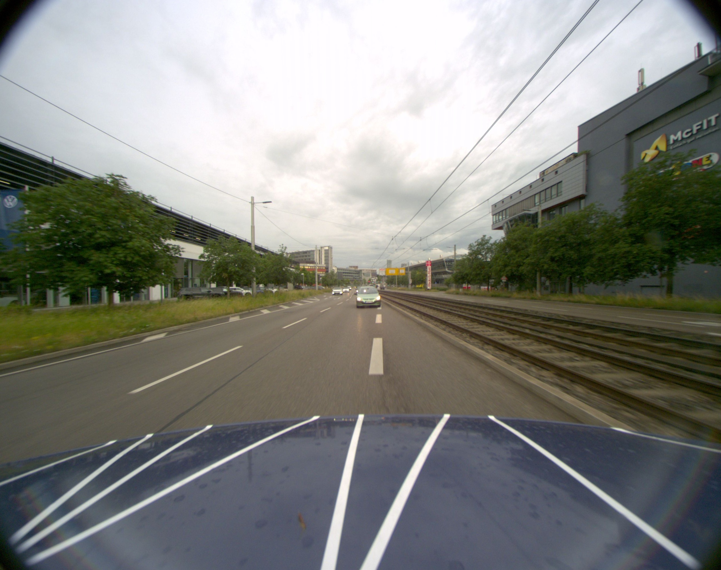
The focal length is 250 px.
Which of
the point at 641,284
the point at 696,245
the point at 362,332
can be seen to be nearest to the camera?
the point at 362,332

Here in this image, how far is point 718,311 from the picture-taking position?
1351cm

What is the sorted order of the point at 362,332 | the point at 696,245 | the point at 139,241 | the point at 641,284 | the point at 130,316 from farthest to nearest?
the point at 641,284, the point at 696,245, the point at 139,241, the point at 130,316, the point at 362,332

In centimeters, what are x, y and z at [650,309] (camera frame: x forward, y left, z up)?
(1654, -1883, -144)

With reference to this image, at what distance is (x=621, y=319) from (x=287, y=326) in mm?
15190

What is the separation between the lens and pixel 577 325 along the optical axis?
9.44 m

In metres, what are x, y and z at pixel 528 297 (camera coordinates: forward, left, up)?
(28.55, -18.77, -1.11)

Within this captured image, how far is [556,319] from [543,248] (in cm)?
2097

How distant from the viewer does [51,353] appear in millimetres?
6466

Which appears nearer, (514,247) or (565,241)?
(565,241)

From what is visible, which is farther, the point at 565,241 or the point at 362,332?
the point at 565,241

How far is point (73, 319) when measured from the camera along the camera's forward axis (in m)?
9.17

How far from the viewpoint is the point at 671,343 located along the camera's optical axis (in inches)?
258

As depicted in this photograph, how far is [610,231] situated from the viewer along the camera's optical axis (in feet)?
71.0

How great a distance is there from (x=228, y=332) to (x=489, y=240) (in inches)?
1763

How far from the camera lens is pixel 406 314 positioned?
12.4 metres

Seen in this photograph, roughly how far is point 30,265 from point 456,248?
204 ft

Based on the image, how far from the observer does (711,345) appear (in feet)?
21.0

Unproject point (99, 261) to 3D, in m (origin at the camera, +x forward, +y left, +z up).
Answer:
(10.91, 11.31, 1.14)

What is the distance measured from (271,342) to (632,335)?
10883 millimetres

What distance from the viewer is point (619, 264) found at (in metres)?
18.9

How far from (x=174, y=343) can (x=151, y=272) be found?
33.4ft

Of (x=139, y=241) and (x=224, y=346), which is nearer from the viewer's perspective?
(x=224, y=346)
